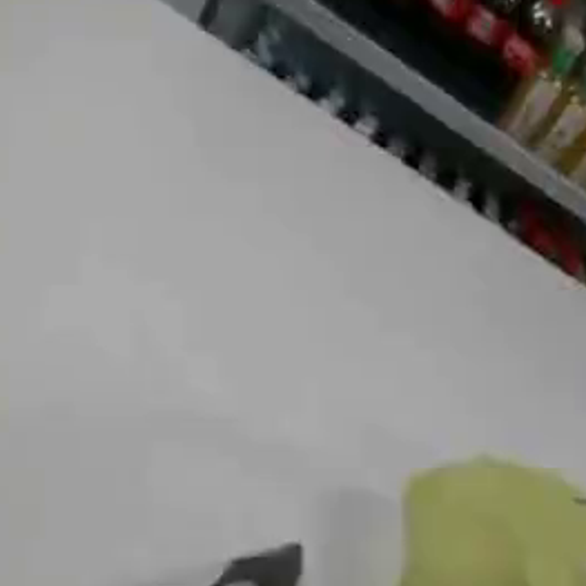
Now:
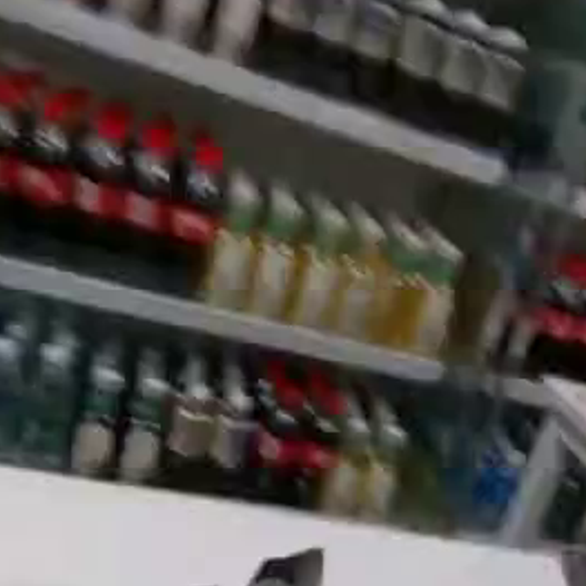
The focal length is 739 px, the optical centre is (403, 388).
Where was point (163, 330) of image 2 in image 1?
[440, 146]
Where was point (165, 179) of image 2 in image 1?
[511, 0]
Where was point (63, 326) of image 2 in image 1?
[367, 107]
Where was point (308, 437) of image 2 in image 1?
hidden
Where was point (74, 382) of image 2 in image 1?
hidden
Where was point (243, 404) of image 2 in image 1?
hidden
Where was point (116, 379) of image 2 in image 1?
hidden
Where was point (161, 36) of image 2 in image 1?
out of view
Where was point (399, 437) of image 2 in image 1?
out of view
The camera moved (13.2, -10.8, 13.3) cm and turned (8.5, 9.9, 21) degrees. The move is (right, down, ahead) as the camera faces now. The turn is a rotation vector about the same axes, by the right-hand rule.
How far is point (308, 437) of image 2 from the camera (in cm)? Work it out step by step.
Same point in image 1: hidden, so can't triangulate
Estimated depth ≈ 129.8 cm
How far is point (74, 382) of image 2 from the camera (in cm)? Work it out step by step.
Same point in image 1: hidden, so can't triangulate
Estimated depth ≈ 117.5 cm
